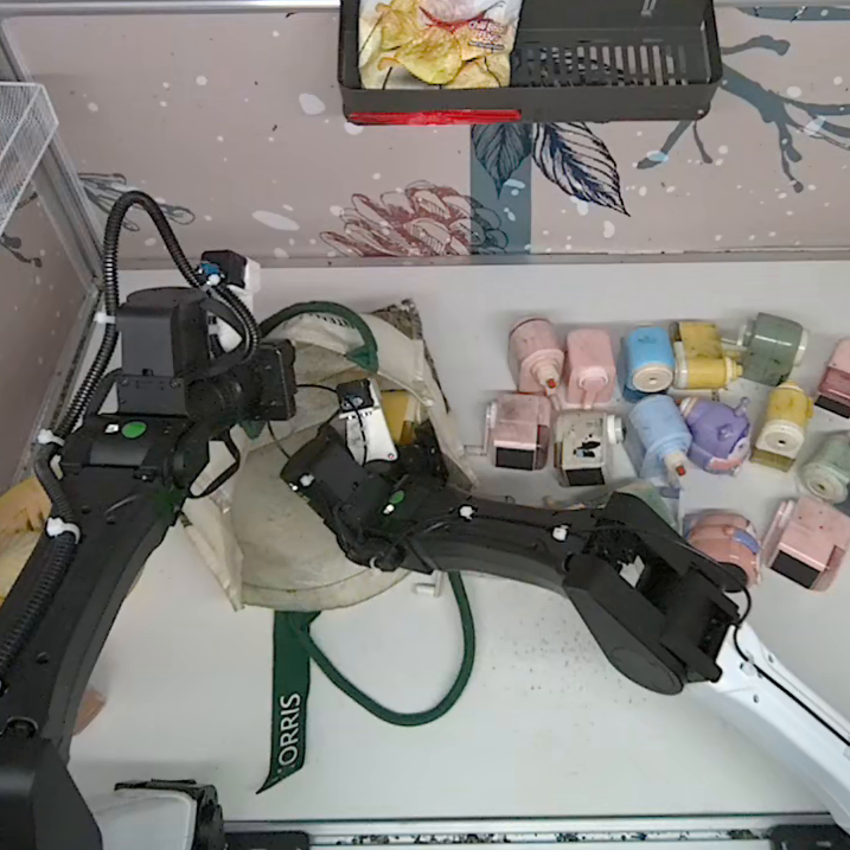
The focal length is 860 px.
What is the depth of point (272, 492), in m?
1.003
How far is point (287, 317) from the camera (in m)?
0.891
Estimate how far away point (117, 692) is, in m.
0.858
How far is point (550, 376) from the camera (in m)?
1.027
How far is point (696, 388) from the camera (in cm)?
107.5
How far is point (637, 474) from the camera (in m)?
1.003
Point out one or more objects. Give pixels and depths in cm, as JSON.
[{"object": "pink boxy pencil sharpener", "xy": [812, 542], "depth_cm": 89.8}, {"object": "cream pencil sharpener", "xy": [589, 443], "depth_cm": 97.7}, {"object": "pink square pencil sharpener", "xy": [848, 374], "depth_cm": 103.2}]
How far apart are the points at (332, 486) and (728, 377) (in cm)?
52.9
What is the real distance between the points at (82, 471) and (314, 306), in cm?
38.0
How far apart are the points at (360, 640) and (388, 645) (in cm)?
2.8
